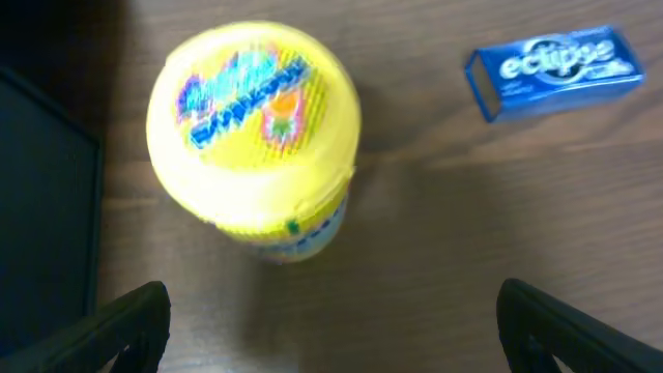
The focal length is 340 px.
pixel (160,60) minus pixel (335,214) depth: 0.086 metres
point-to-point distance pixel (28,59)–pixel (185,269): 0.169 metres
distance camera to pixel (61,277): 0.138 metres
